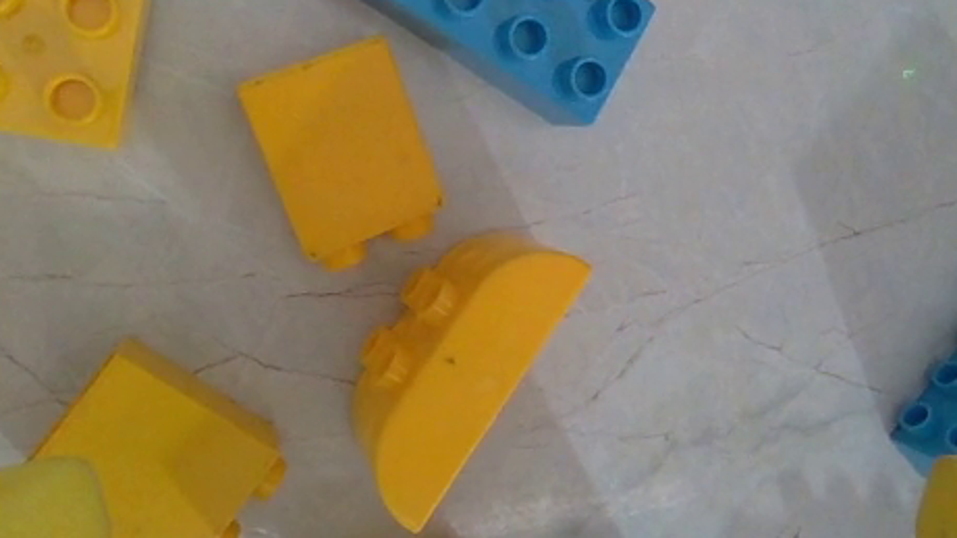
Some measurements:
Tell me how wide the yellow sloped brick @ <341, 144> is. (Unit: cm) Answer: Probably around 3.1 centimeters.
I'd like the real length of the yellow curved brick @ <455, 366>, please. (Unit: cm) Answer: About 5.4 centimeters, I think.
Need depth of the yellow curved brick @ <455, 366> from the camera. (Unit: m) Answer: The yellow curved brick @ <455, 366> sits about 0.159 meters away.
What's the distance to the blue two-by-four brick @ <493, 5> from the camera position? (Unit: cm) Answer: The depth is 16.9 centimeters.
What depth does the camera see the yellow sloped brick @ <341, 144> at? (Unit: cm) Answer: Roughly 16.5 centimeters from the viewpoint.
